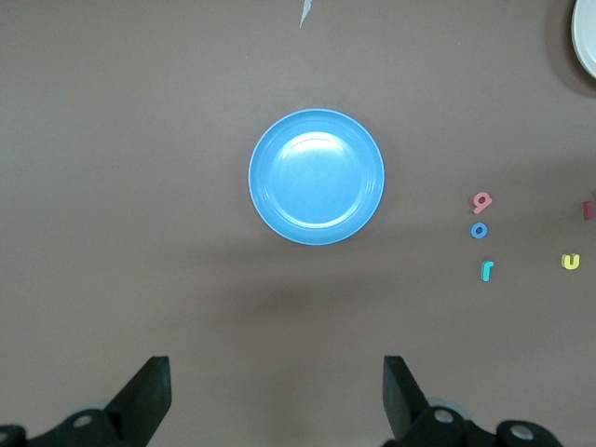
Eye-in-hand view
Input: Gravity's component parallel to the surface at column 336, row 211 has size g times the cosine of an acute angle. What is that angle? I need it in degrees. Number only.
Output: 86
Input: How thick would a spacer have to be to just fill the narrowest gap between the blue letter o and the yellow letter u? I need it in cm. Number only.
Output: 13.2
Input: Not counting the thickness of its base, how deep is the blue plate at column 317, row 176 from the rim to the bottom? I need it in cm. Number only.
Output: 1.7
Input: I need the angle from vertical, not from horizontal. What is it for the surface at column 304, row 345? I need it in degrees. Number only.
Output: 90
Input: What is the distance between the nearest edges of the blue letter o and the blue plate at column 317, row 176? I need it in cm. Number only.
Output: 15.8
